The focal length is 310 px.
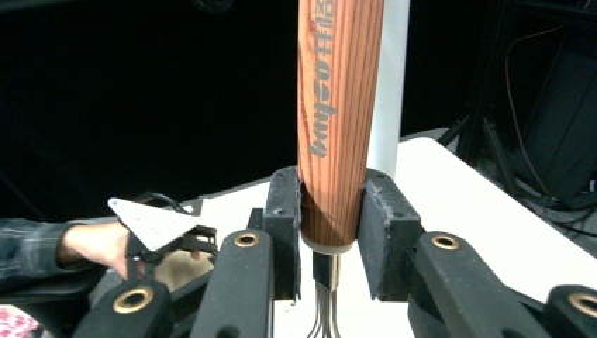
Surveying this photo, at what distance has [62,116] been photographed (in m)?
1.029

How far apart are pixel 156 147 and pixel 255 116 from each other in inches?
15.65

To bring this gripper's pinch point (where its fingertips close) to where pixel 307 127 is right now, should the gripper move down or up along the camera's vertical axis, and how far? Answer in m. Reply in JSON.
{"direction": "up", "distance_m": 0.018}

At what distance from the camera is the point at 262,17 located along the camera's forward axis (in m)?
1.000

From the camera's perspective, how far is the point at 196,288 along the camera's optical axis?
2.58 inches

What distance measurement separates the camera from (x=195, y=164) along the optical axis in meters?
1.263

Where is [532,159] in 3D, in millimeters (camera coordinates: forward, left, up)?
(1294, -1000, 39)

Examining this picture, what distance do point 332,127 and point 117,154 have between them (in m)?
1.281

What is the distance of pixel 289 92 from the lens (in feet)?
3.875

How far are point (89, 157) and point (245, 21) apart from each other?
0.761 metres

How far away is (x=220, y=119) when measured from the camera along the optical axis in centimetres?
117.4

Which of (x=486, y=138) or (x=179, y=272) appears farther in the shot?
(x=486, y=138)

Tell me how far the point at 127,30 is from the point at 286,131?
2.129ft

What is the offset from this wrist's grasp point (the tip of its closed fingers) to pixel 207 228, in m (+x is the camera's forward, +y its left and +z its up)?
(0.300, 0.131, -0.074)

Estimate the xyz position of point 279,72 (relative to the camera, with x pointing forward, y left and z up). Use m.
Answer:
(1.124, 0.069, 0.354)

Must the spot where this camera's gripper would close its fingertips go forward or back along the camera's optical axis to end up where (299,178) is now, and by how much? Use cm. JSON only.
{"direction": "back", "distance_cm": 1.8}

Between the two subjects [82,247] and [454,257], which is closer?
[454,257]

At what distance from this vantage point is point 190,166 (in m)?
1.267

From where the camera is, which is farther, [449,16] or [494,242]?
[449,16]

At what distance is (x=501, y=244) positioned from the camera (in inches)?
17.25

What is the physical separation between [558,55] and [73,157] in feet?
5.846

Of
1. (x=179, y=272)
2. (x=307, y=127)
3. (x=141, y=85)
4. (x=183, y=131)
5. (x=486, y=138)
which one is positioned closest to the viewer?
(x=307, y=127)

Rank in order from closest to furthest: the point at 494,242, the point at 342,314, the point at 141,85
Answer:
the point at 342,314
the point at 494,242
the point at 141,85

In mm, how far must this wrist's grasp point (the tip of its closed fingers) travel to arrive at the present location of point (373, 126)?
52

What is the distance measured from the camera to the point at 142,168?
121.7 centimetres

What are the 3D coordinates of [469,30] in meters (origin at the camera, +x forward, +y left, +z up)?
(1.257, -0.709, 0.574)

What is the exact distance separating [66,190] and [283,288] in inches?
56.83
